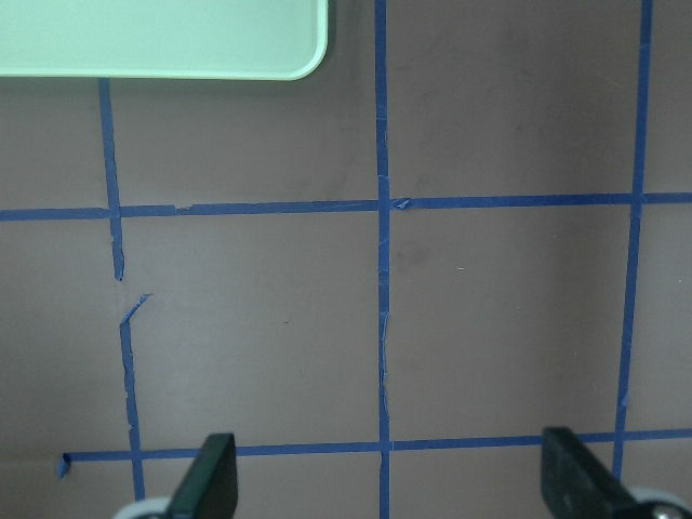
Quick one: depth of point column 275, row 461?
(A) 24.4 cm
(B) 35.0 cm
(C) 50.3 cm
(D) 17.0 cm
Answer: (C) 50.3 cm
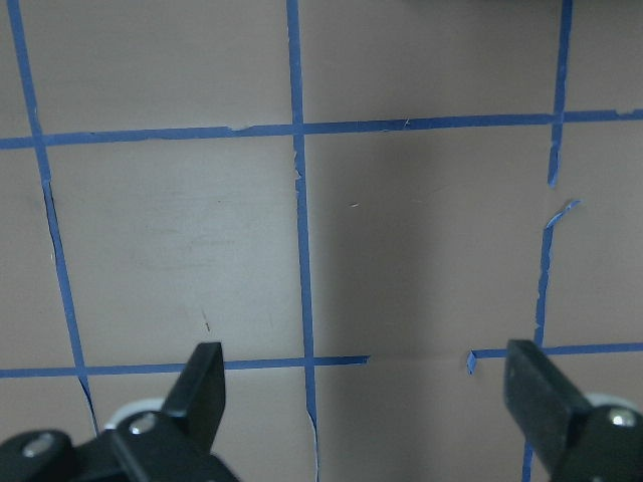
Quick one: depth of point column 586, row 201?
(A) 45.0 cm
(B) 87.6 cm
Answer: (A) 45.0 cm
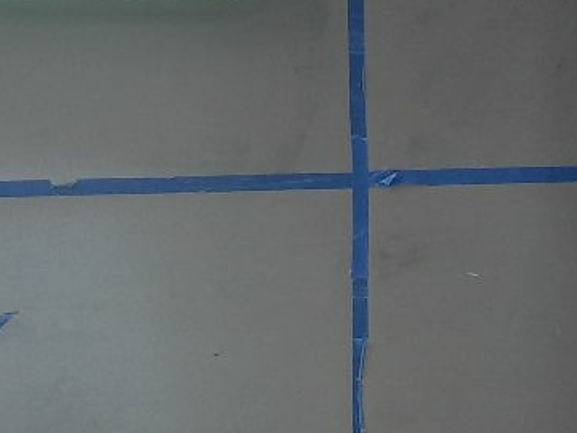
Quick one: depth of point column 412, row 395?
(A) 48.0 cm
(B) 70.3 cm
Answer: (A) 48.0 cm
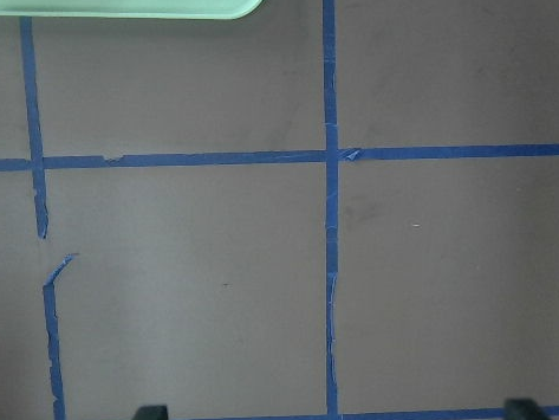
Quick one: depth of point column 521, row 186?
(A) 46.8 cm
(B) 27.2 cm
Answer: (A) 46.8 cm
